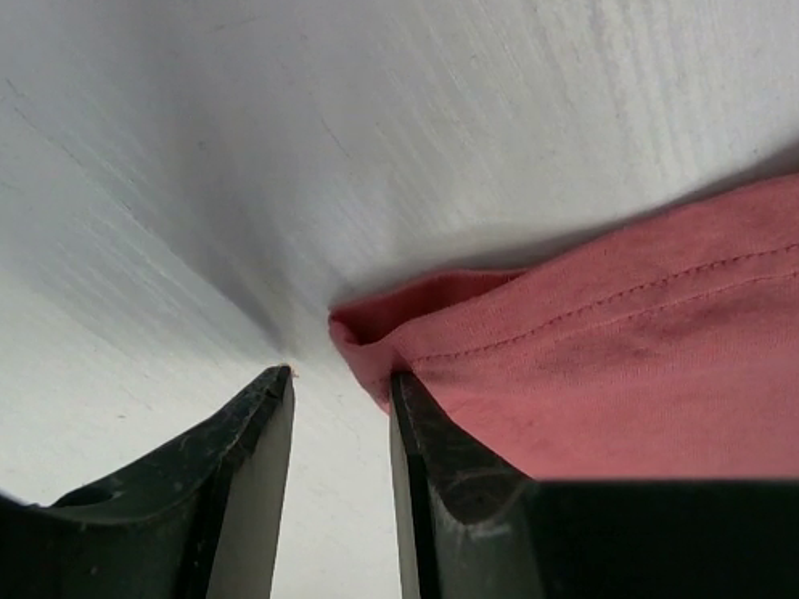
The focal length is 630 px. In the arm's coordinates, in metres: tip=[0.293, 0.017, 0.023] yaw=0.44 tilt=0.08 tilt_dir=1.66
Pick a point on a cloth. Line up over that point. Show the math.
Cloth: pixel (706, 342)
Spot straight below the gripper: (338, 351)
Error right in the image ≈ 0.082 m
Error up in the image ≈ 0.013 m
Image right, in the arm's axes = (cos(yaw), sin(yaw)) = (cos(0.44), sin(0.44)) = (0.905, 0.426)
Image up, in the arm's axes = (-sin(yaw), cos(yaw)) = (-0.426, 0.905)
Move = error right * image right + error up * image up = 0.082 * (0.905, 0.426) + 0.013 * (-0.426, 0.905) = (0.069, 0.047) m
Target = tip + move = (0.293, 0.017) + (0.069, 0.047) = (0.362, 0.064) m
Distance to move = sqrt(0.069^2 + 0.047^2) = 0.083 m
Lined up already (within 0.02 m)? 0.083 >= 0.02, so no
